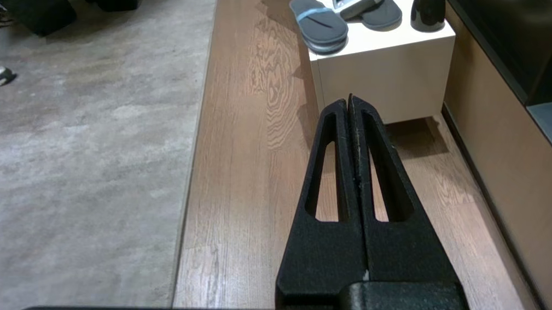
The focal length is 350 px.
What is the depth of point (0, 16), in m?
2.10
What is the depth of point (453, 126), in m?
1.17
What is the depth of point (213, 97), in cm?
146.5
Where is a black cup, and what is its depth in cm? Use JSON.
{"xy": [429, 1], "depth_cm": 89.9}
